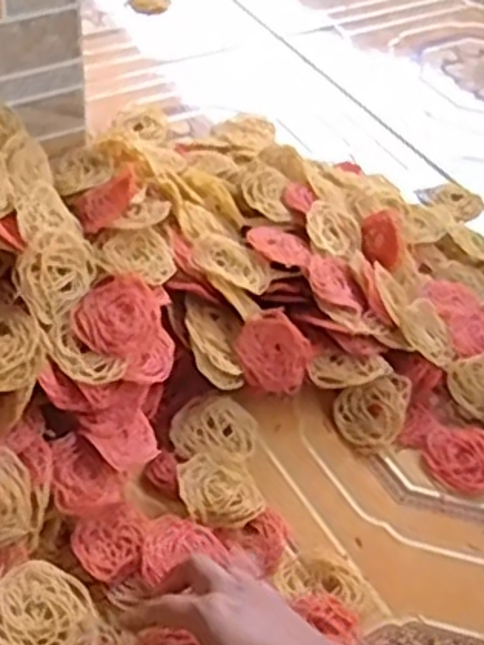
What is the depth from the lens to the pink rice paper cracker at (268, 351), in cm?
68.7
